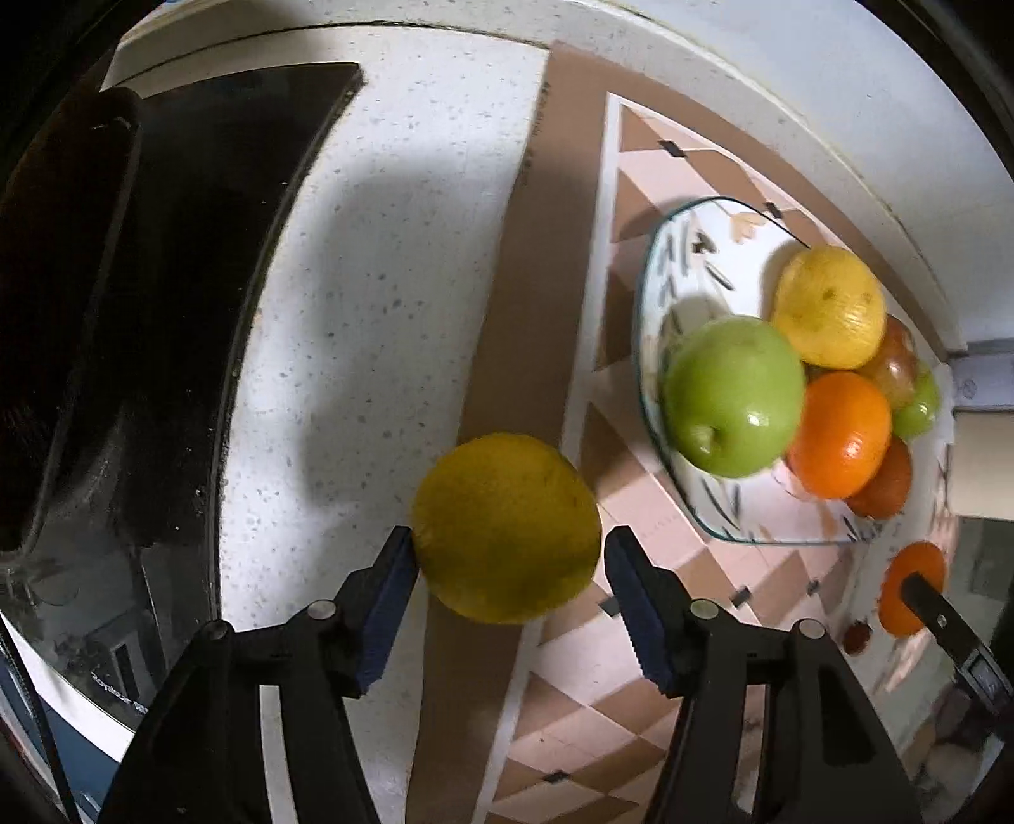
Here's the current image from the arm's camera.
The physical width of the yellow-green citrus comes out to 5.4 cm.
The vector from the yellow-green citrus seen at (507, 527) to the speckled counter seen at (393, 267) has a length of 10.1 cm.
The yellow-green citrus appears at a camera distance of 9.5 cm.
